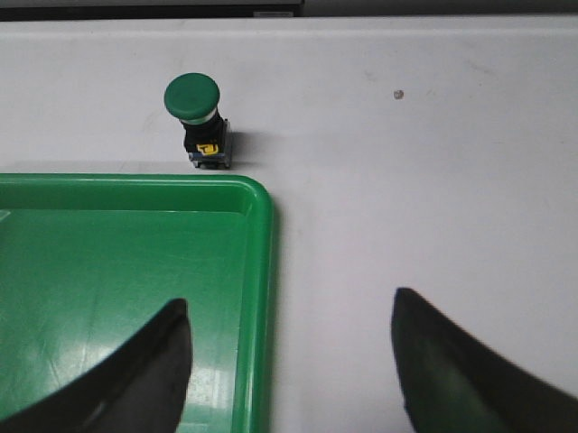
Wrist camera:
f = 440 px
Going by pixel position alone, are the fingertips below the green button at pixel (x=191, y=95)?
yes

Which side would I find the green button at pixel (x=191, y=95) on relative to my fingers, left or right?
left

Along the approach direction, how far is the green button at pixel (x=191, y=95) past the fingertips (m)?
about 0.214 m

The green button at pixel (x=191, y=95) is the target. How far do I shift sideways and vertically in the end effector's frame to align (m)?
left by 0.069 m, up by 0.035 m

